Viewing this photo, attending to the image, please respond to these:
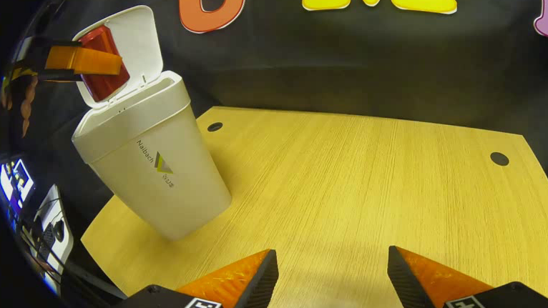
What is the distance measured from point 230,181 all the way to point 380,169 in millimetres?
317

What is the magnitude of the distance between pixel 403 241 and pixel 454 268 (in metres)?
0.100

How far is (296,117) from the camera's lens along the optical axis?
645 millimetres

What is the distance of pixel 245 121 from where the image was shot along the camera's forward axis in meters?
0.692

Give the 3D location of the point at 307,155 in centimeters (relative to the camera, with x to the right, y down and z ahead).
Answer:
(7.4, 0.4, 50.4)

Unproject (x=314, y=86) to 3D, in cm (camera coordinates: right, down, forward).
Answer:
(10.0, -20.3, 57.0)

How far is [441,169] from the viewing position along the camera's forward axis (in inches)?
14.58

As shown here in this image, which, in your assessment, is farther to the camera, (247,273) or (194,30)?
(194,30)

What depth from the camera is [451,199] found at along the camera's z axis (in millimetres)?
309

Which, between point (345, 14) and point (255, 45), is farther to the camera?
point (255, 45)

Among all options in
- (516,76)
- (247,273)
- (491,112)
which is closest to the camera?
(247,273)

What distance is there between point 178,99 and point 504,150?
2.236 feet

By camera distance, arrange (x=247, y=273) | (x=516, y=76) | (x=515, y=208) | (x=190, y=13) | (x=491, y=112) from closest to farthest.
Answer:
(x=247, y=273) < (x=515, y=208) < (x=516, y=76) < (x=491, y=112) < (x=190, y=13)

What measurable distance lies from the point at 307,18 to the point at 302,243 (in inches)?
20.68

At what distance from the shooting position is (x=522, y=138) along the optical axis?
33.6 cm

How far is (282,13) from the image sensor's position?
1.500 ft

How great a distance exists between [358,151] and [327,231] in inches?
8.88

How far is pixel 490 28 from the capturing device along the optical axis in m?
0.237

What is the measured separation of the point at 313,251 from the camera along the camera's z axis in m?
0.320

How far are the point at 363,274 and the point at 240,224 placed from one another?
230 millimetres

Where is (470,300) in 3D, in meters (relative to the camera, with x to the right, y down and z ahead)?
(0.072, 0.071, 0.047)

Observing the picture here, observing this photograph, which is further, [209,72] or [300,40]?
[209,72]

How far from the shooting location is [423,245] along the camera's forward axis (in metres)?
0.266
